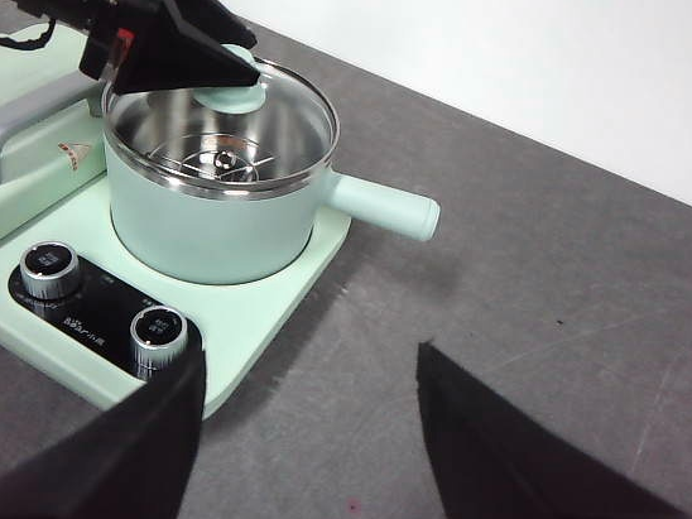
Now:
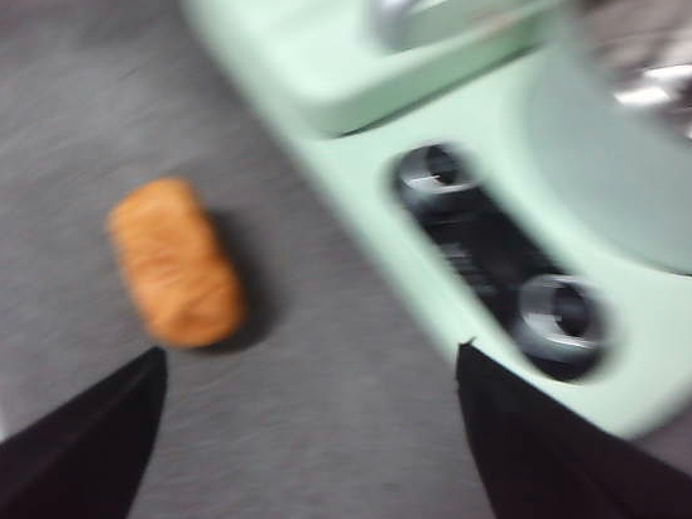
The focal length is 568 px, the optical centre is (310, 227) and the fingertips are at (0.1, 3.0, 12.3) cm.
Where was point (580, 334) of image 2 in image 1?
[172, 338]
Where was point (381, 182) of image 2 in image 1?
[11, 287]
